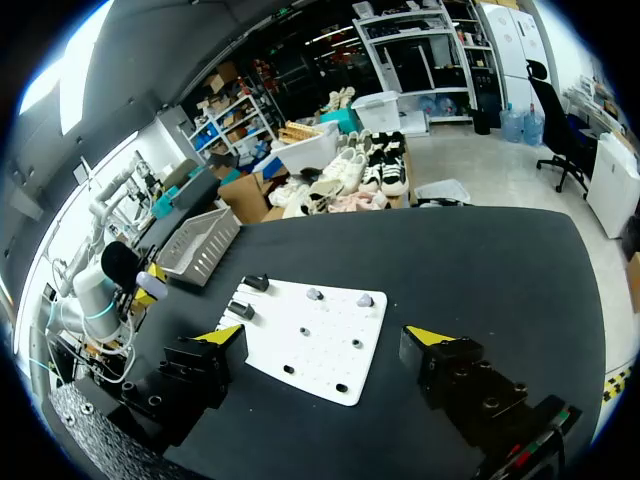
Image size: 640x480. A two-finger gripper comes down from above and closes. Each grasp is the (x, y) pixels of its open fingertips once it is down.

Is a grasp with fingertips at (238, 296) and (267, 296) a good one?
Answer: No

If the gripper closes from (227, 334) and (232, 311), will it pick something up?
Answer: No

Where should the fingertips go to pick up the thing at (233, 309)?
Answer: [[242, 325], [247, 301]]

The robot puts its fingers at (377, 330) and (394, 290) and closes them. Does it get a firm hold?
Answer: No

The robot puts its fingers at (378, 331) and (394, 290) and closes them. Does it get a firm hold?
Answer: No

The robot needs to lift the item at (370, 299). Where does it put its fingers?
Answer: [[358, 318], [373, 290]]

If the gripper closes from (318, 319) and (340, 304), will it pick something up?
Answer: No

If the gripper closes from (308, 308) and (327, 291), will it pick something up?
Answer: Yes

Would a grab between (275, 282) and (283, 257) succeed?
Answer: No

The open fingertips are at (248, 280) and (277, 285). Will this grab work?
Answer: Yes

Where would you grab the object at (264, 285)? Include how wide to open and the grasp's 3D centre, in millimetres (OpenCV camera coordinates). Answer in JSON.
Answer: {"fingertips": [[251, 300], [262, 271]], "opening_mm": 64, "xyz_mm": [-128, 66, 385]}

